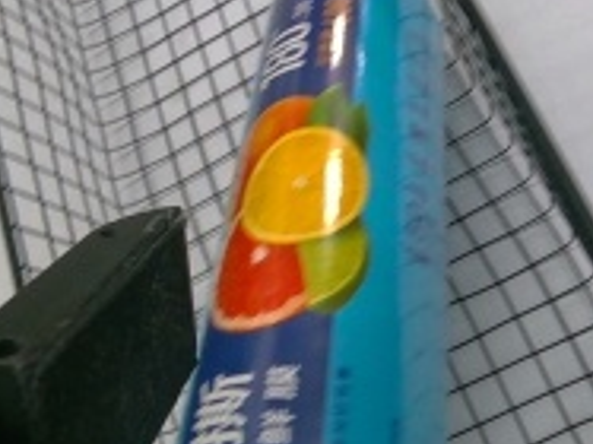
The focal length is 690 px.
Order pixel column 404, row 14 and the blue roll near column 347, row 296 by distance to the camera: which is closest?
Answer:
The blue roll near column 347, row 296 sits closer.
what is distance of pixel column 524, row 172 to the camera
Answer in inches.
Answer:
It's roughly 9.0 in from the lens.
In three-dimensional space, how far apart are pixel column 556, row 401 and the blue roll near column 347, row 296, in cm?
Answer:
About 10.4 cm, straight-line.
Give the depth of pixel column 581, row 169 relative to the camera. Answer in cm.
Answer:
I'd say 22.0 cm.
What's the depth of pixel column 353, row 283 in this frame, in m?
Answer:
It's roughly 0.148 m from the lens.
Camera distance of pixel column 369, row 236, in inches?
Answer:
The depth is 6.1 in.
